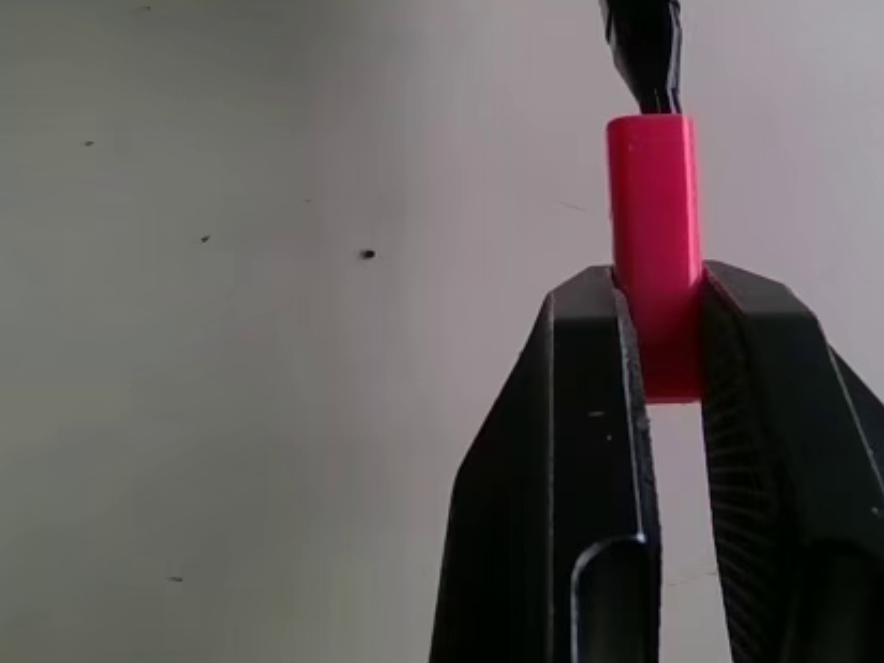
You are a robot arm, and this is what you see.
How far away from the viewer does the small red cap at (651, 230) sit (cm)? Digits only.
9.5
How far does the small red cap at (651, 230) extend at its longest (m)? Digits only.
0.033
